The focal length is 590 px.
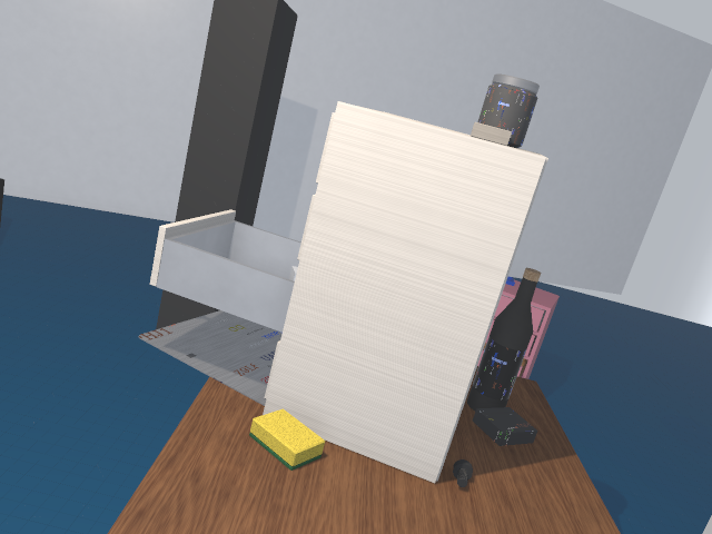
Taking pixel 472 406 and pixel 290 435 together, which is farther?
pixel 472 406

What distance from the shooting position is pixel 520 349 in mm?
1132

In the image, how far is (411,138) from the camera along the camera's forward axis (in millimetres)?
811

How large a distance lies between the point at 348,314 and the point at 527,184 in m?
0.318

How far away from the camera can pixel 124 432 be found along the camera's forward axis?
1932 millimetres

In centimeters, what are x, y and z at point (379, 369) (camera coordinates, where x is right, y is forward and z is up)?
(3.6, 89.1, -15.6)

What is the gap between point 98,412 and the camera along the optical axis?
6.558 ft

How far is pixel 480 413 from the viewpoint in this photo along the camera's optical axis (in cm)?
111.7

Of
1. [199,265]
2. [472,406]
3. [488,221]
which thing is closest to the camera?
[488,221]

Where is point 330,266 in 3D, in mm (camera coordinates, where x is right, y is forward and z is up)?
(-37, 879, 1)

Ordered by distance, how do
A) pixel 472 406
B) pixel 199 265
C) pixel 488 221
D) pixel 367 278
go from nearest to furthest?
1. pixel 488 221
2. pixel 367 278
3. pixel 199 265
4. pixel 472 406

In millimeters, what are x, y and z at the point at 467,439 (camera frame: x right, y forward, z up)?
(201, 1061, -312)

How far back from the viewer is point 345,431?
0.927m

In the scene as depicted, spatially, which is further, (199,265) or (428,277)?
(199,265)

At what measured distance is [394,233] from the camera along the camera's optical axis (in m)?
0.843

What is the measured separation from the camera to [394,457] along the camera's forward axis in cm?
91.4

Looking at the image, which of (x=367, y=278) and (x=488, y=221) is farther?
(x=367, y=278)

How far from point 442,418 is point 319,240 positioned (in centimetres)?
32.3

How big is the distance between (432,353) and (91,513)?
47.48 inches

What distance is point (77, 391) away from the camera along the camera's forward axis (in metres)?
2.083

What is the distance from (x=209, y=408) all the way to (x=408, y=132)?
20.93 inches

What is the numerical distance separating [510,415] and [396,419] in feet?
1.099

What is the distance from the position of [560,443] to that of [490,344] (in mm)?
231
